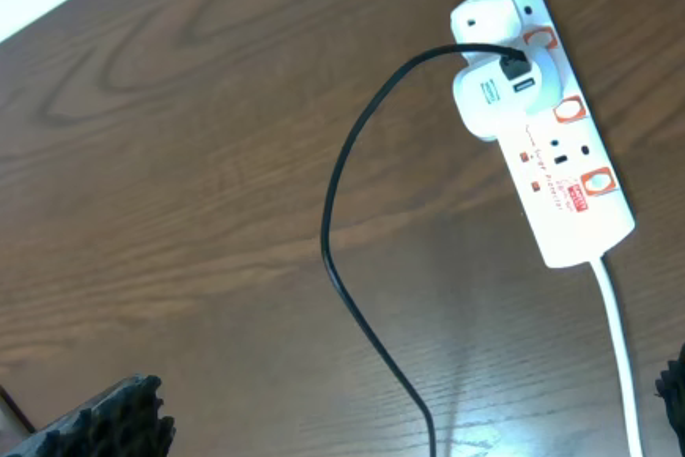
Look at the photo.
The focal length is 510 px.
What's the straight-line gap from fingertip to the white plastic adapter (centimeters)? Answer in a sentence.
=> It measures 27.2 centimeters.
